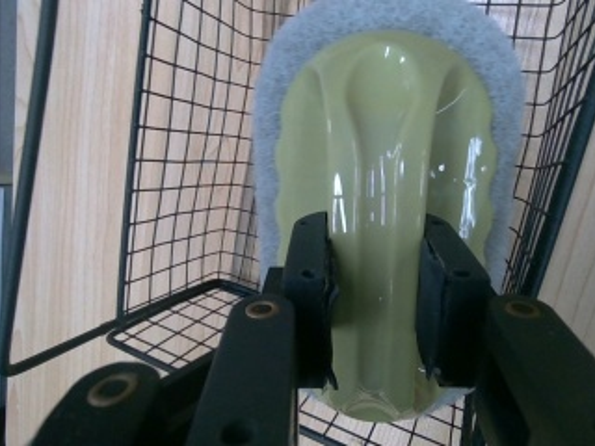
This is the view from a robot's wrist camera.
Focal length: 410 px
<question>Farther one, point (361, 430) or the pale green scrubber at (389, 186)?</question>
<answer>point (361, 430)</answer>
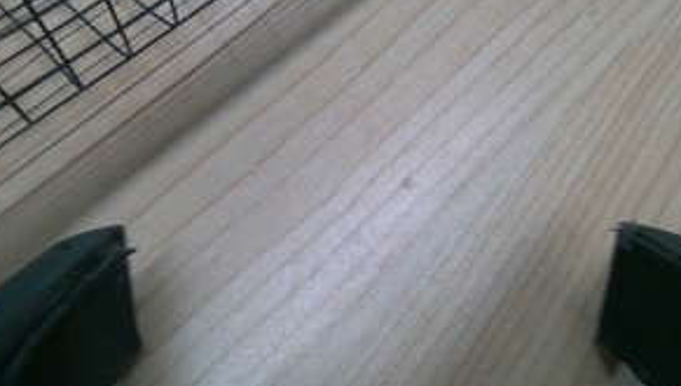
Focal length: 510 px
<question>Farther one, point (314, 101) or point (349, 373)?</question>
<answer>point (314, 101)</answer>
